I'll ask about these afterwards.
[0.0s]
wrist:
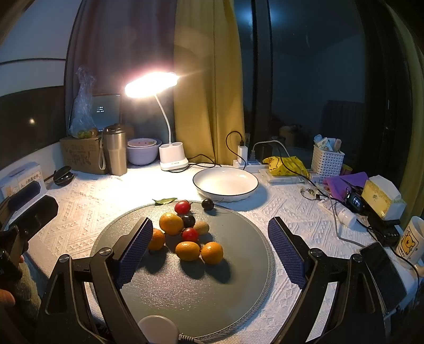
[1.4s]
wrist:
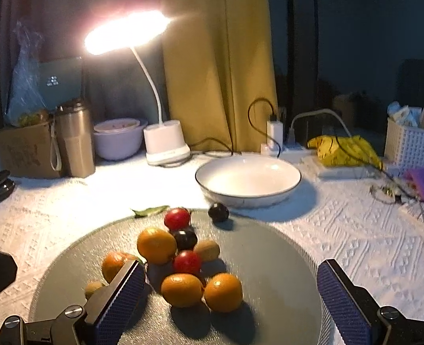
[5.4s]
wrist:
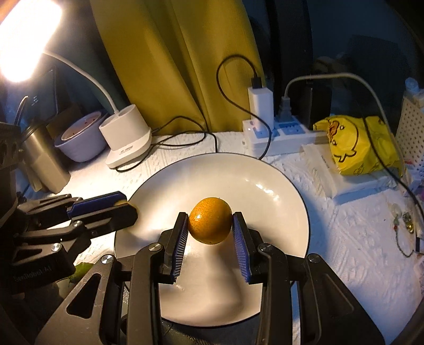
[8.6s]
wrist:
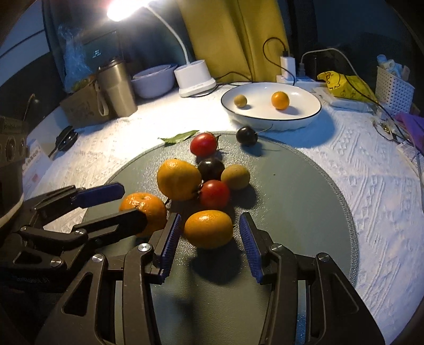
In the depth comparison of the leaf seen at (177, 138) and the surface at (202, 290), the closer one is the surface at (202, 290).
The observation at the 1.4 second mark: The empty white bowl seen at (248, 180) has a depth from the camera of 43.8 cm.
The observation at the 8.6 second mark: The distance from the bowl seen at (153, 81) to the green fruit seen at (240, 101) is 26.4 cm.
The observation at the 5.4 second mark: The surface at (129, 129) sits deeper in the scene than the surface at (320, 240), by 15.9 cm.
